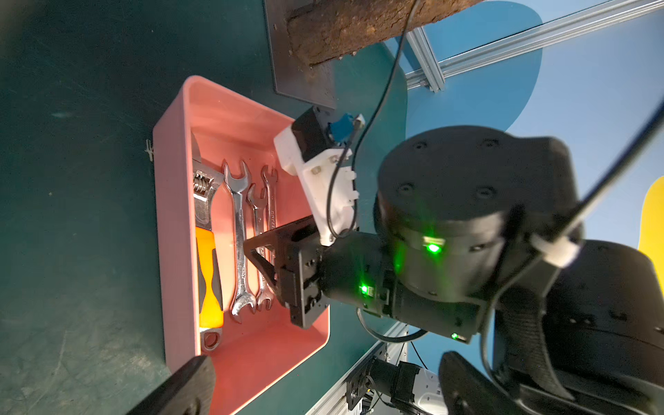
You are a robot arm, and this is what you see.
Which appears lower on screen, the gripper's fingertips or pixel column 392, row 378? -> pixel column 392, row 378
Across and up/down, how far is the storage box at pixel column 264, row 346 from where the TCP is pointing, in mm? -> left by 72, down by 150
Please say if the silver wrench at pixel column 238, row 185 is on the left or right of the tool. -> left
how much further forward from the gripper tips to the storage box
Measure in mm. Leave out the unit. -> 106
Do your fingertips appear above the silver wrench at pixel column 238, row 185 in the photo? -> no
